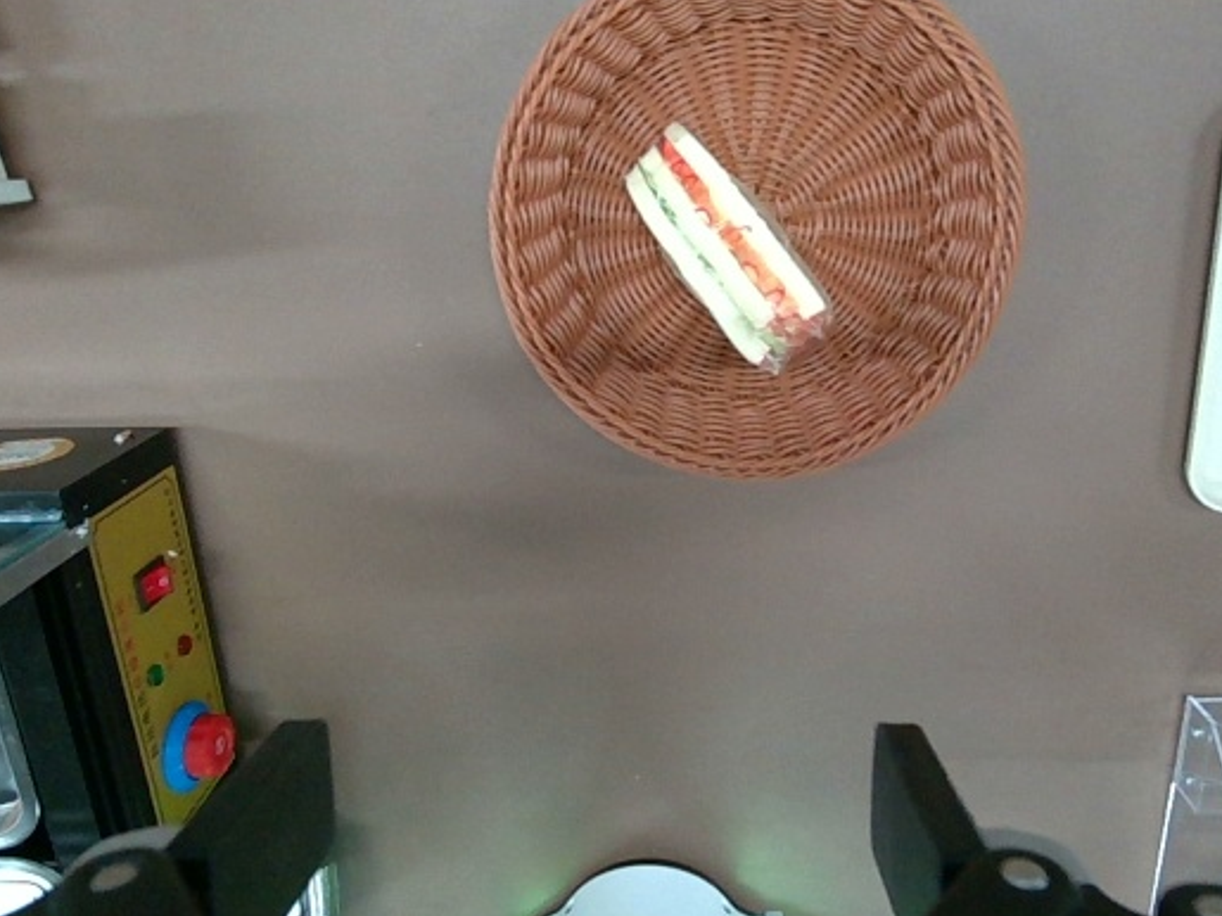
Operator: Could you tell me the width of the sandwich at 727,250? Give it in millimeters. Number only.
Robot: 52
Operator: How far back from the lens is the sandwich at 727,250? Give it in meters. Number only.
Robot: 0.475
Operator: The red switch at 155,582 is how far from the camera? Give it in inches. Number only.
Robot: 22.8
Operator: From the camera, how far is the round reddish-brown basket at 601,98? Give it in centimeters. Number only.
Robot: 52.4
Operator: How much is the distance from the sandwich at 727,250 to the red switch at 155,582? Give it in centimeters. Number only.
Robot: 41.6
